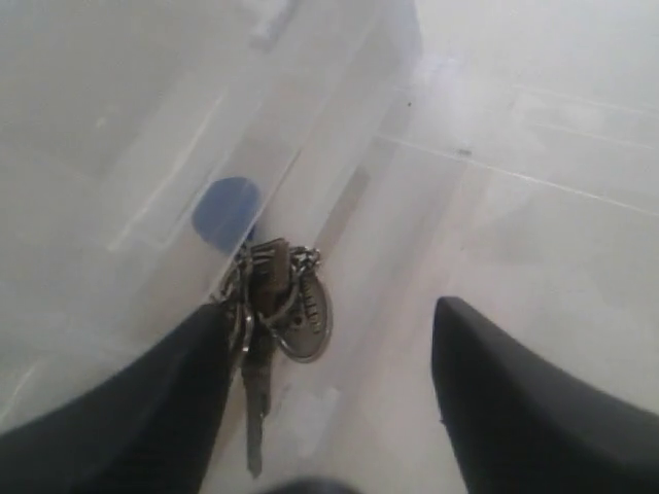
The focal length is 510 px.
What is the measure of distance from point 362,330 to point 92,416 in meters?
0.205

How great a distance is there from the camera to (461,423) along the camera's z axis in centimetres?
9.9

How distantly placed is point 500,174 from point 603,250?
0.065 m

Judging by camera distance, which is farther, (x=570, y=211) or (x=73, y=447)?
(x=570, y=211)

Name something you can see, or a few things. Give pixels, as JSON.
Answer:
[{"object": "keys", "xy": [274, 303]}]

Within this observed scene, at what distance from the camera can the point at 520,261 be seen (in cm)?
25.8

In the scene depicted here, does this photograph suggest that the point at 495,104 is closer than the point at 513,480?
No

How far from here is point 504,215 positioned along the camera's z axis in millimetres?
272

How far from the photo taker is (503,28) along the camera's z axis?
1.079 ft

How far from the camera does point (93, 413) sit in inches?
2.82

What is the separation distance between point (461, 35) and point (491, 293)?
0.179 meters

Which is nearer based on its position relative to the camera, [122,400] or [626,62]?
[122,400]

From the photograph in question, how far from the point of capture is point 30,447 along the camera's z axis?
0.201 feet

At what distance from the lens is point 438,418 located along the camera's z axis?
238 mm

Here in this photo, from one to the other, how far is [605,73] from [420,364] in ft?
0.641

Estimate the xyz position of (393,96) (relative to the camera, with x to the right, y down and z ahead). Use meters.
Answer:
(0.043, -0.083, 0.331)

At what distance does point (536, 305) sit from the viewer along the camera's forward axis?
0.809 ft

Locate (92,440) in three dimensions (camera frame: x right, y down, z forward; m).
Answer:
(-0.029, 0.027, 0.063)
